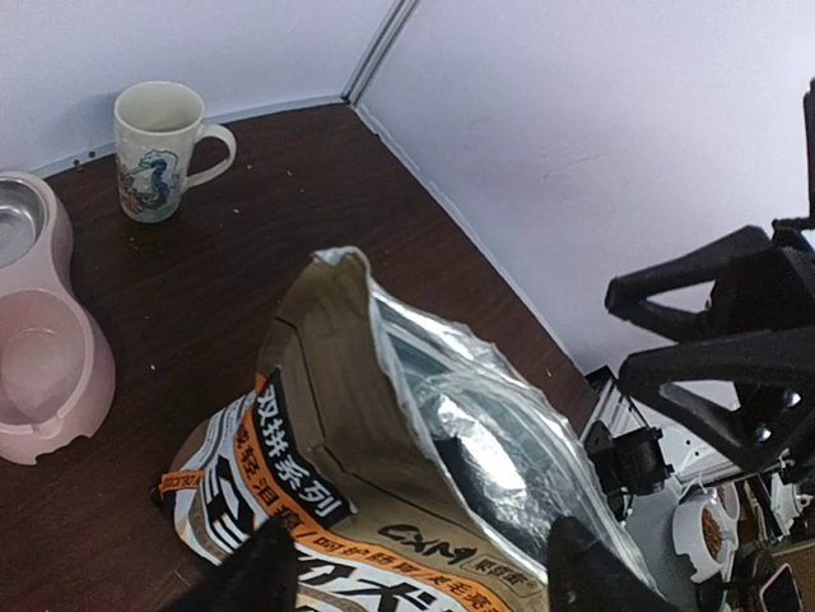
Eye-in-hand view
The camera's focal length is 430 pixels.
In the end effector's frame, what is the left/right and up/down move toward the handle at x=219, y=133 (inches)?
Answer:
left by 8.1 in / up by 4.1 in
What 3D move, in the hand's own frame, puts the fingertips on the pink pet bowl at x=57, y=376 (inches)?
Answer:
left by 13.0 in / down by 3.2 in / forward by 7.0 in
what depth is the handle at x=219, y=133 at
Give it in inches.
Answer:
about 14.6 in
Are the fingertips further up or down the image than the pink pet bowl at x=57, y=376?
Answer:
down
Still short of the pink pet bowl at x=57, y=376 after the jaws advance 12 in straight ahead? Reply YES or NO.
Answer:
NO
